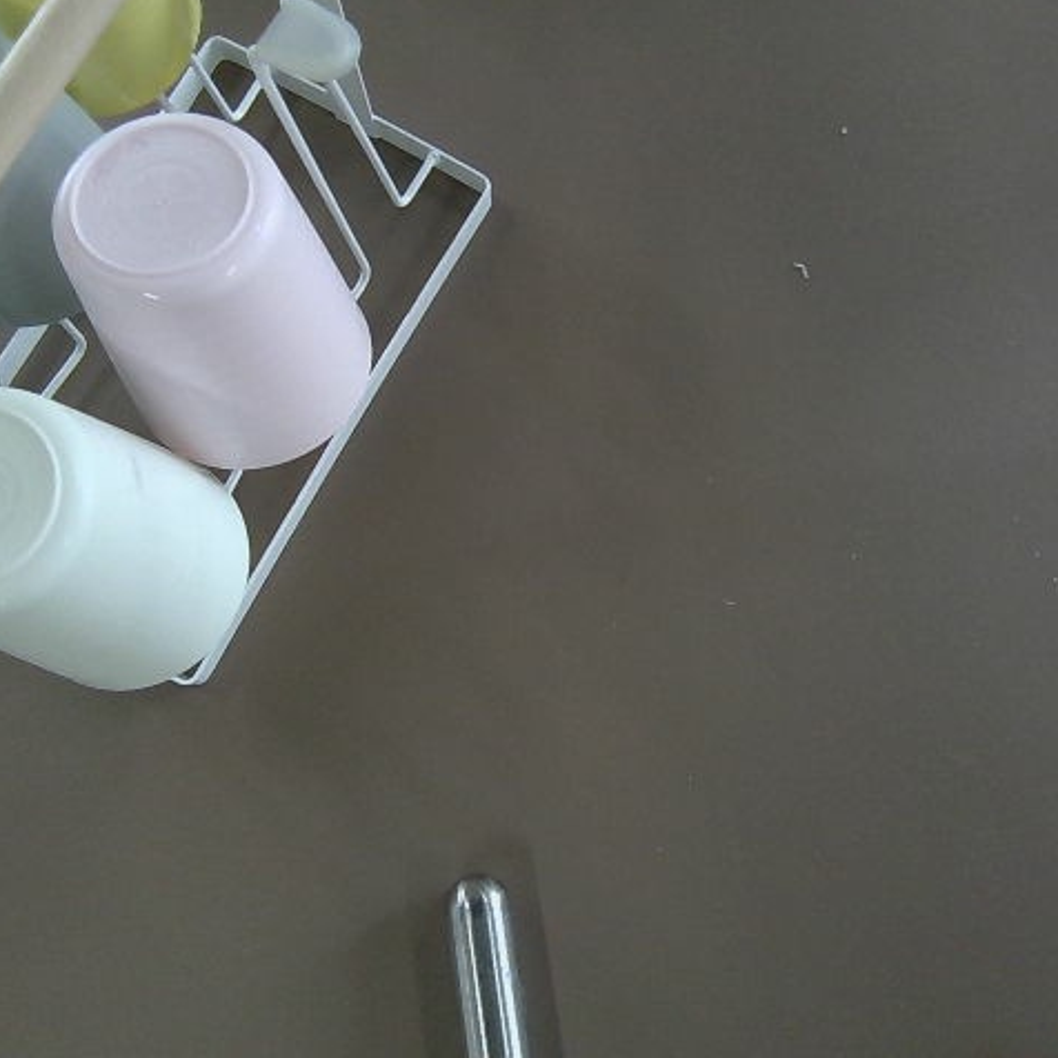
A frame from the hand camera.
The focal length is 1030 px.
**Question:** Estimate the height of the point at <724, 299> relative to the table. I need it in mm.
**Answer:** It's 0 mm up.

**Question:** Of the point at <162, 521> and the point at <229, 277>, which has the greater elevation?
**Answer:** It's the point at <229, 277>.

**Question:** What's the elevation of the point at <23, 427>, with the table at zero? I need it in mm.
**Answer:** Its height is 162 mm.

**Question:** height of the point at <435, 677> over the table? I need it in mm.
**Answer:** Its height is 0 mm.

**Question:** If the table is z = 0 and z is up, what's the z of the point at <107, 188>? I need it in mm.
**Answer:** Its height is 161 mm.

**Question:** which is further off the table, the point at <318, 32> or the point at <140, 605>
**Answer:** It's the point at <318, 32>.

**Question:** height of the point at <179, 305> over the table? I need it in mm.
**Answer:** It's 158 mm up.

